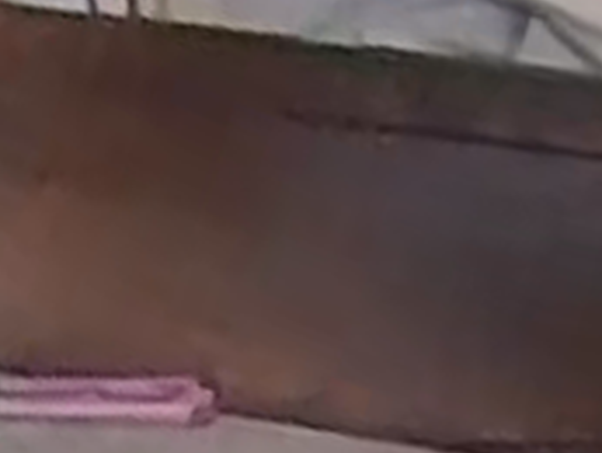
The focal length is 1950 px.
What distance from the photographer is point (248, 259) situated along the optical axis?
61.7 centimetres

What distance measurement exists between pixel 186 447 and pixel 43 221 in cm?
9.6

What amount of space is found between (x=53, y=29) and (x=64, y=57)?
1.2 centimetres

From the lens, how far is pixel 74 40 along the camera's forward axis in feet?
1.988

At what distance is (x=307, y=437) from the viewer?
1.955ft

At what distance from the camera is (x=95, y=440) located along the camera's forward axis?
1.901 feet

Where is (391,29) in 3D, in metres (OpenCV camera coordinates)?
(0.032, -0.071, 0.728)

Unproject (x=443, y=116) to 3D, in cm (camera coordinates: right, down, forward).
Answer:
(4.1, -3.2, 57.9)

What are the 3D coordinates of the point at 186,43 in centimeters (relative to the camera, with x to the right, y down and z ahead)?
(-3.5, -5.6, 59.8)

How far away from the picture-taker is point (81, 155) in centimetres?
60.7

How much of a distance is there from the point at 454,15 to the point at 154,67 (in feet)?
0.495

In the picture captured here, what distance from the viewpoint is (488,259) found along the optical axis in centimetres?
60.7

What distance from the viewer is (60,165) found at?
24.13 inches

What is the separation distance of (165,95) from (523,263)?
0.120m

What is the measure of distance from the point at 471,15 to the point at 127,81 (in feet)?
0.523

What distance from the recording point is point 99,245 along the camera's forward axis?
2.057 feet

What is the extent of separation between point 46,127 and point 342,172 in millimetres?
94

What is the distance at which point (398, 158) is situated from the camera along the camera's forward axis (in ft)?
1.930
